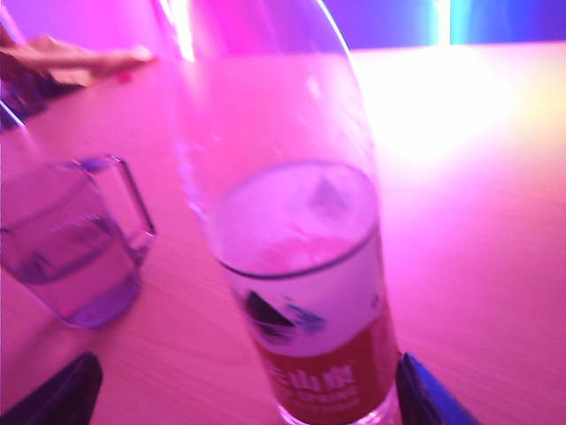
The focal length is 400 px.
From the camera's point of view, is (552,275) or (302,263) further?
(552,275)

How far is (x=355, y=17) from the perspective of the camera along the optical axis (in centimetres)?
187.6

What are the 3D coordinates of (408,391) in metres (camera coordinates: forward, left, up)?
(0.090, -0.027, -0.040)

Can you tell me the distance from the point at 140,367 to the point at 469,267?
9.02 inches

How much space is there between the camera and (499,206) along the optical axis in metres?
0.321

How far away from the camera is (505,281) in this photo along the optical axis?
0.262 metres

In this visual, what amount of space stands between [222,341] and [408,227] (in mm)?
166

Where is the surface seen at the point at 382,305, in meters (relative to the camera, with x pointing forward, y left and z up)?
(0.155, -0.036, -0.036)

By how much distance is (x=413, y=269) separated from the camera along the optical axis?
11.22 inches

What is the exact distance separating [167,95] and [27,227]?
56.8 cm

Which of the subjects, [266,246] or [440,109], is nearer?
[266,246]

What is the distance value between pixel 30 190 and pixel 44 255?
57 millimetres

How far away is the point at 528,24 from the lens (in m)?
1.531

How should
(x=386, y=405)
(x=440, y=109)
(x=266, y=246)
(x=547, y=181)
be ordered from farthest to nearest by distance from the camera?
1. (x=440, y=109)
2. (x=547, y=181)
3. (x=386, y=405)
4. (x=266, y=246)

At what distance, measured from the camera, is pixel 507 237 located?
29.2cm

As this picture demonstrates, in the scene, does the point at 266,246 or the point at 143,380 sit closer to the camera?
the point at 266,246

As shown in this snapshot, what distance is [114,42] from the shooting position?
2038 mm

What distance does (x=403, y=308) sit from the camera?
10.22 inches

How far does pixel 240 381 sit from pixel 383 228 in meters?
0.162

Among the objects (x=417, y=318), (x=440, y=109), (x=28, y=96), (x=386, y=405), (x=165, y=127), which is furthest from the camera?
(x=28, y=96)

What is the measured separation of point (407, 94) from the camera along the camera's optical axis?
0.540 meters

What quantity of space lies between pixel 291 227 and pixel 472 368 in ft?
0.526

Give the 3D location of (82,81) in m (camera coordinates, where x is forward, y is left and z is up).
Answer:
(0.921, 0.468, 0.296)
